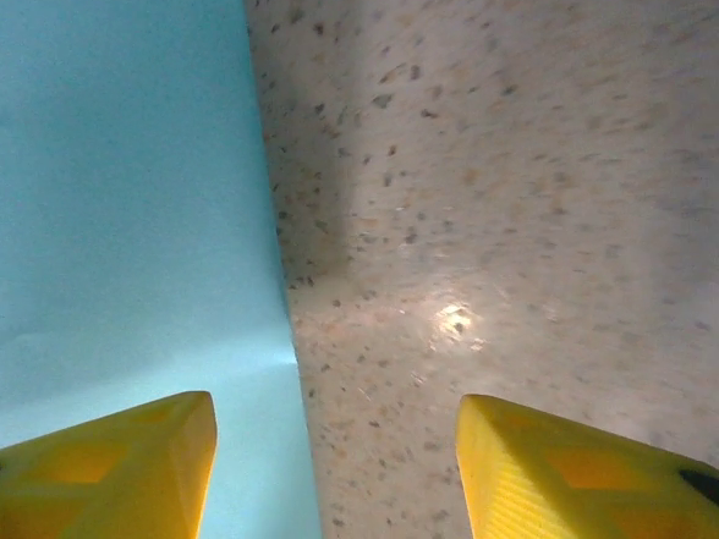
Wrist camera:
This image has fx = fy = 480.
Is the gripper more to the left than the paper located at (97,172) is? Return JSON.
Answer: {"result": false}
How big a vertical shift, in the end effector's frame, aims the gripper at the paper located at (97,172)? (in millimeters) Return JSON. Positive means up.
Answer: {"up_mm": 40}
How far must you still advance to be level with the paper located at (97,172)? (in millimeters) Return JSON.
Answer: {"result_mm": 29}
